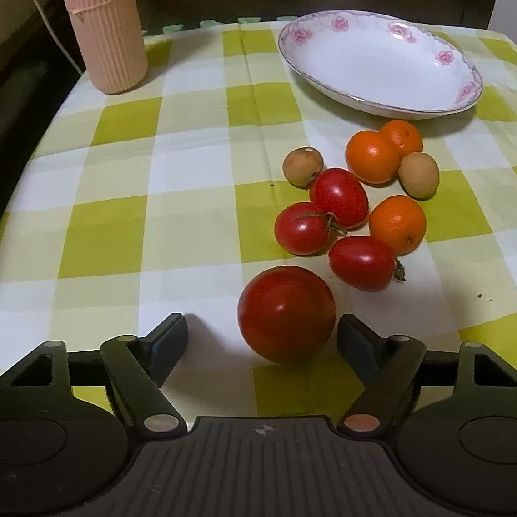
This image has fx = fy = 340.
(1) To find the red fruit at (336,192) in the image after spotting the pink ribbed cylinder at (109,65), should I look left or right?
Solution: right
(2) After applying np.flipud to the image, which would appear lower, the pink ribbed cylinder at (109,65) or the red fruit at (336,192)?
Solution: the pink ribbed cylinder
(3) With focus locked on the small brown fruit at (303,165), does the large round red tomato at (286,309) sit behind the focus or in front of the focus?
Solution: in front of the focus
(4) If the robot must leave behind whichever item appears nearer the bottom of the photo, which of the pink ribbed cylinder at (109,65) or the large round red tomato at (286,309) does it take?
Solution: the pink ribbed cylinder
